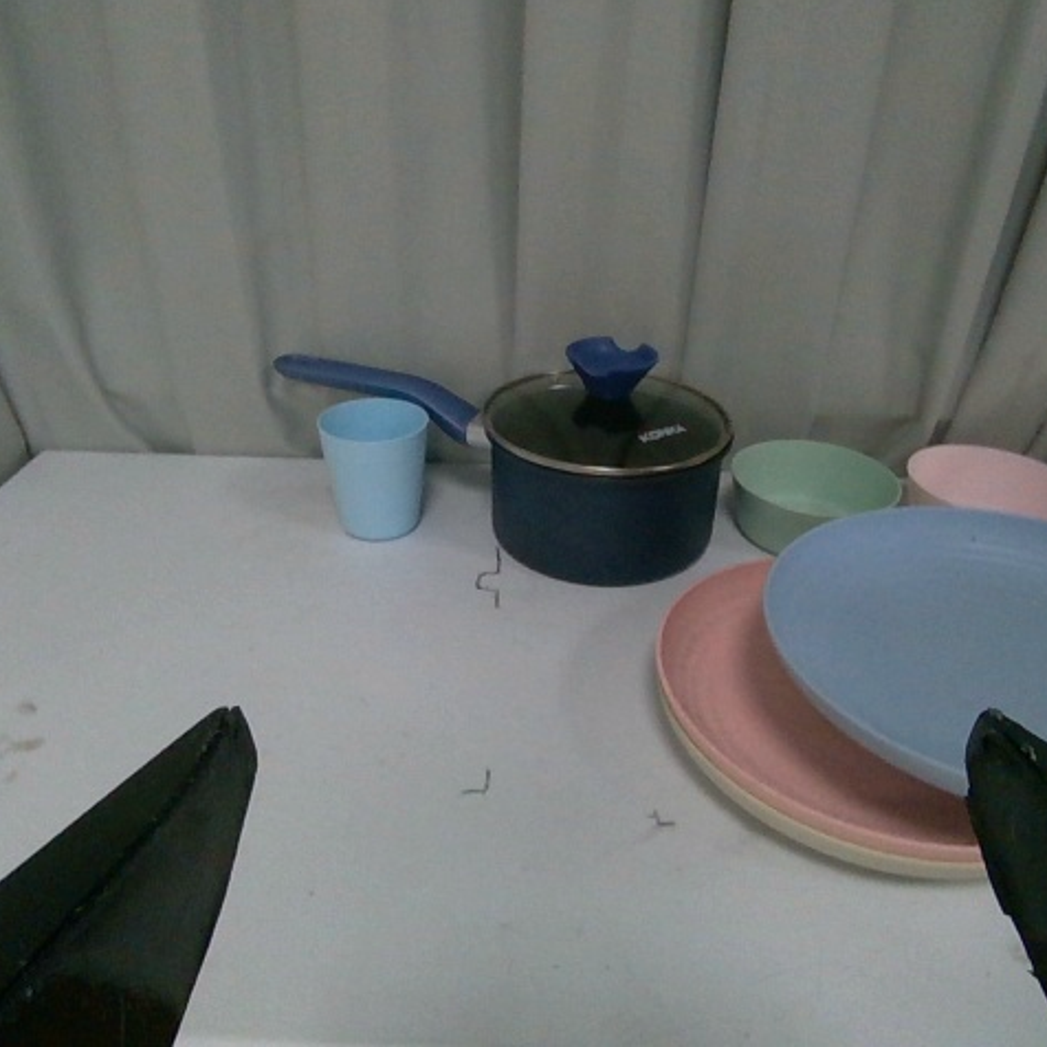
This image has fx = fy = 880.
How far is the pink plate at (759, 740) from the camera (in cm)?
45.1
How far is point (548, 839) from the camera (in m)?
0.401
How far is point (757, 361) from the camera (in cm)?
65.4
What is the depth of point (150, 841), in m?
0.077
